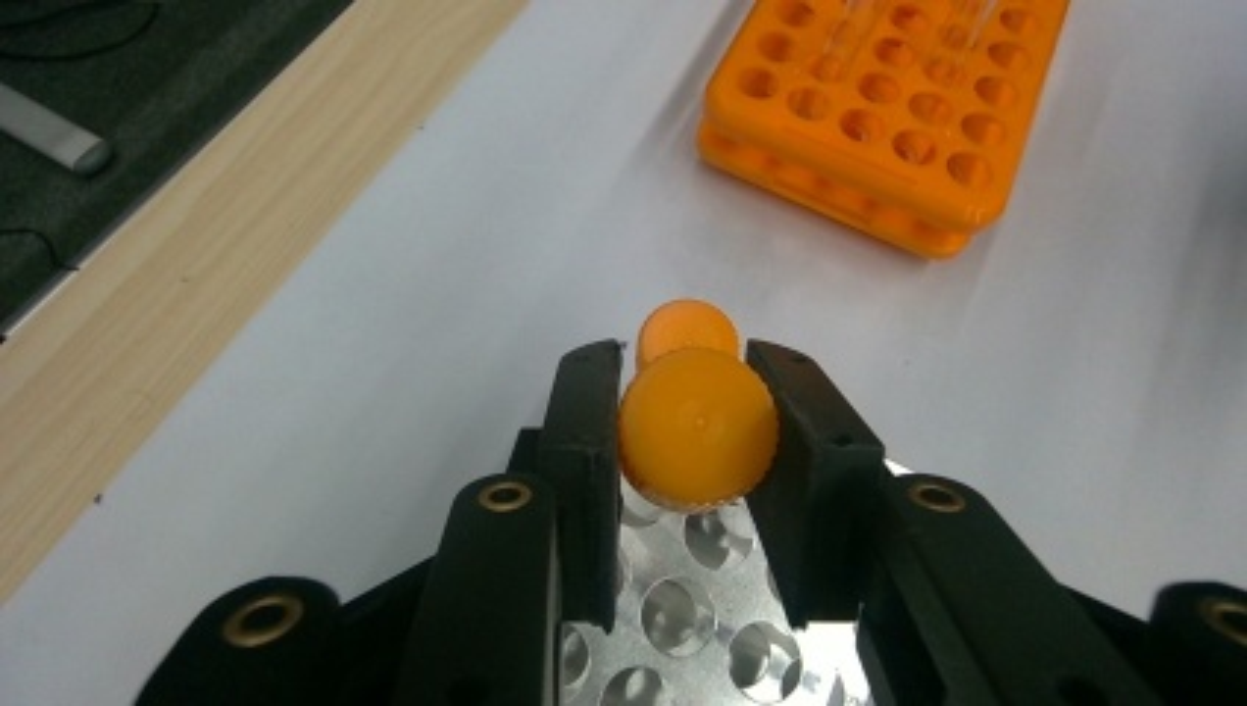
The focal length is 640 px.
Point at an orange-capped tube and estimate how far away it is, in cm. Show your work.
Location: (698, 430)
Opposite edges: (698, 348), (698, 510)
Apparent size = 510 - 348 = 162 px
Real size ≈ 2.2 cm
Depth = focal length × real size / apparent size = 640 × 2.2 / 162 = 8.7 cm
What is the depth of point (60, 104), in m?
1.109
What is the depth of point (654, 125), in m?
0.307
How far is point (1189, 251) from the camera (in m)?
0.295
